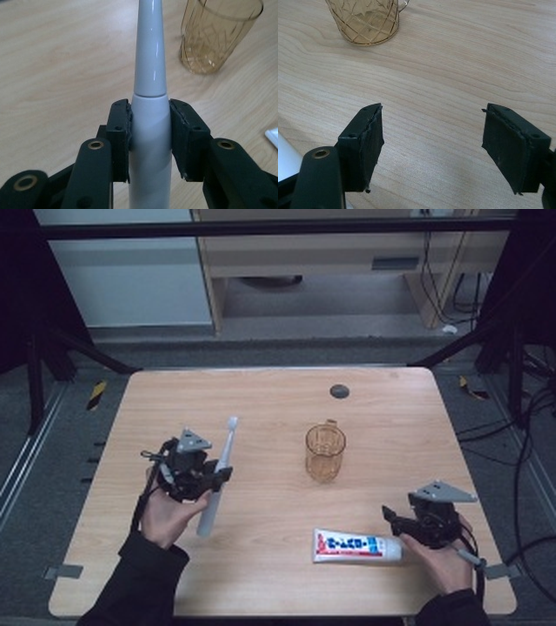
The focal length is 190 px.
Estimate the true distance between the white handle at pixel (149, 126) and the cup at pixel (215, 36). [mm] 192 mm.
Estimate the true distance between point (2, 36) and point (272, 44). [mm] 462 mm.
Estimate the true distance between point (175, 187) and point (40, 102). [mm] 202 mm.
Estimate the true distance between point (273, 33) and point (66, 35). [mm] 371 mm.
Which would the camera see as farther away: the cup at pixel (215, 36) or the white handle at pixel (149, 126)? The cup.
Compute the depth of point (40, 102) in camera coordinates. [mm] 247 mm.
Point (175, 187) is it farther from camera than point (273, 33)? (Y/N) N.
